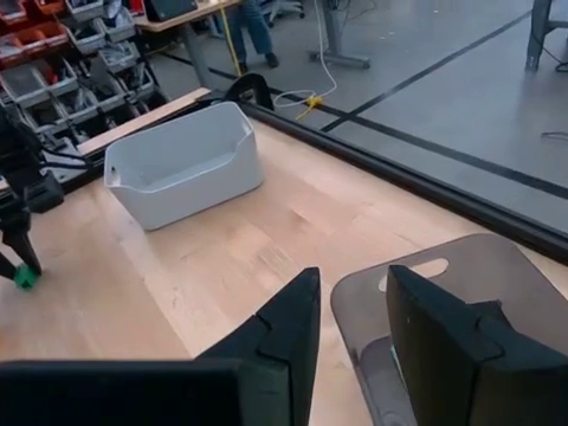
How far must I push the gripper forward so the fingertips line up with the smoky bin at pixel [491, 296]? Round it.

Something like 6 in.

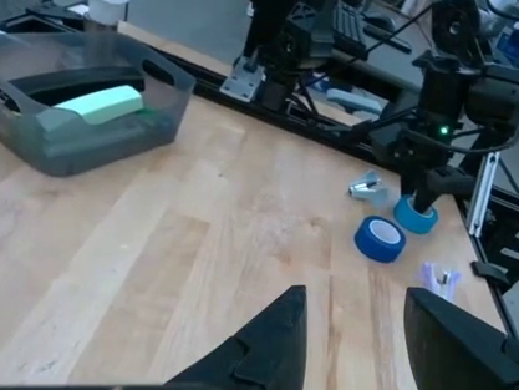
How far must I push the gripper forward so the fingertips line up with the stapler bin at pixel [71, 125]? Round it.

Something like 11 in.

